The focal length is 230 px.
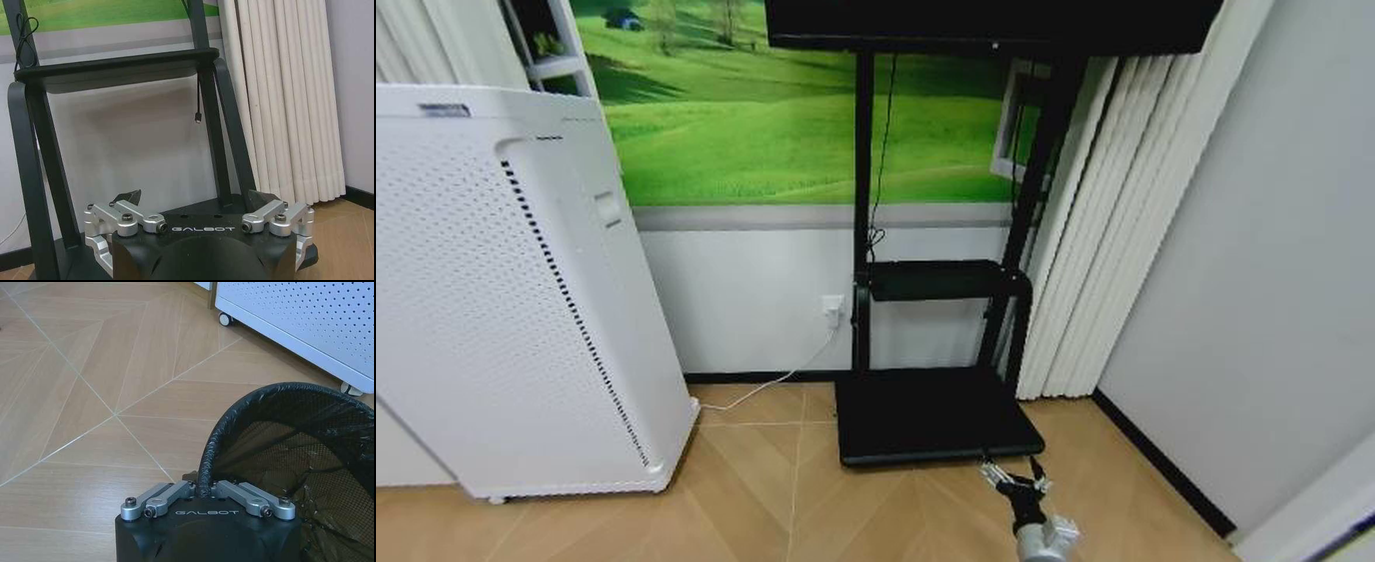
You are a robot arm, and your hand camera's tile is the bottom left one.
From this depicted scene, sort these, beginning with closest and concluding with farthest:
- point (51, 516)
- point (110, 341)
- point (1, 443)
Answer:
point (51, 516) → point (1, 443) → point (110, 341)

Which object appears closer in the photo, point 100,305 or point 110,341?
point 110,341

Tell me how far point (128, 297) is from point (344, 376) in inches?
32.11

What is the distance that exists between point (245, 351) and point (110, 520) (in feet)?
2.05

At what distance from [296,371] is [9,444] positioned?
2.614 ft

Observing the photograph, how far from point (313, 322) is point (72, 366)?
2.221 ft

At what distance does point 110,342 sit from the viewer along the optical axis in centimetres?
74.6

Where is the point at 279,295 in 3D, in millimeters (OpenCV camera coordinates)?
(243, -351, 605)

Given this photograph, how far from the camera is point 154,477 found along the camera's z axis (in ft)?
1.61

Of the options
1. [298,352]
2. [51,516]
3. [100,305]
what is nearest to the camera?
[51,516]

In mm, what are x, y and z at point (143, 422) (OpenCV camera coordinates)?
(-110, -11, 569)

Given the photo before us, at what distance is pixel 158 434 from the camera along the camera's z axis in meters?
0.55

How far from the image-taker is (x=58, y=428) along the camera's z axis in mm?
554

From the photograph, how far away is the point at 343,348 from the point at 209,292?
50.5 centimetres

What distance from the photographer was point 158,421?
1.874 ft

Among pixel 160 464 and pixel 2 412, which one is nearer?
pixel 160 464

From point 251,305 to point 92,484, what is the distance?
65.7cm

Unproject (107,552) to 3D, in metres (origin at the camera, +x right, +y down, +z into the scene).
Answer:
(-0.144, 0.225, 0.408)

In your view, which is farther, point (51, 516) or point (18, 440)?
point (18, 440)

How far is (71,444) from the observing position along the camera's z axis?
0.53m

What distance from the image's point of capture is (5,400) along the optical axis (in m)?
0.60

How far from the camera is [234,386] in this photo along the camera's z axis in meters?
0.66

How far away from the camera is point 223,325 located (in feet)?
2.68
